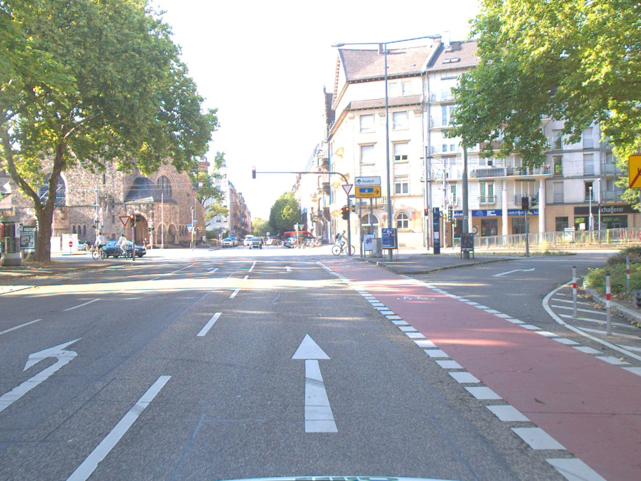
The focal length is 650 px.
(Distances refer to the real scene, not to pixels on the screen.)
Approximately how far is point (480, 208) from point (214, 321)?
6668cm

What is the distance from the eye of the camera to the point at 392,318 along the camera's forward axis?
11.6 meters

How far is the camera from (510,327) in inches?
419

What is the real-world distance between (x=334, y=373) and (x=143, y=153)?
121ft

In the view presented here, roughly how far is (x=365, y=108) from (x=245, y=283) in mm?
57378

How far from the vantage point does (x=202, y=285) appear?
1925cm

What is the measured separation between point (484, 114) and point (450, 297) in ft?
48.7

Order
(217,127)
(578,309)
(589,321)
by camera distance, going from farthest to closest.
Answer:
(217,127)
(578,309)
(589,321)

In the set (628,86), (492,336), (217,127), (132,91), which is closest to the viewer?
(492,336)

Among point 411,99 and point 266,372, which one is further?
point 411,99

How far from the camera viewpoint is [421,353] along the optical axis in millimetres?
8352

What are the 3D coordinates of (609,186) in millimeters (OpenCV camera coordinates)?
(31309, -5565, 70348)

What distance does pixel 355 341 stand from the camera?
9.18 metres

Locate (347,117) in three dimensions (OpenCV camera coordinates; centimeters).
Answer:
(317, -1363, 7535)

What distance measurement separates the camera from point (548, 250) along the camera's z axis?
38463mm

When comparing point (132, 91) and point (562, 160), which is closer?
point (132, 91)

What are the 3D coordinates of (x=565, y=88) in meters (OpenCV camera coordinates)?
(9.09, -5.39, 24.11)

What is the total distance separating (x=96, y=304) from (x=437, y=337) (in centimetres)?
889

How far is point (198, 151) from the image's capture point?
4462cm

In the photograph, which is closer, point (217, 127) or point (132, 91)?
point (132, 91)

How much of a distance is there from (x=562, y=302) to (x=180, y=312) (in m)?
8.14

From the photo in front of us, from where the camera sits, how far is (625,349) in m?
8.63

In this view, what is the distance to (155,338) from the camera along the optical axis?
31.2ft
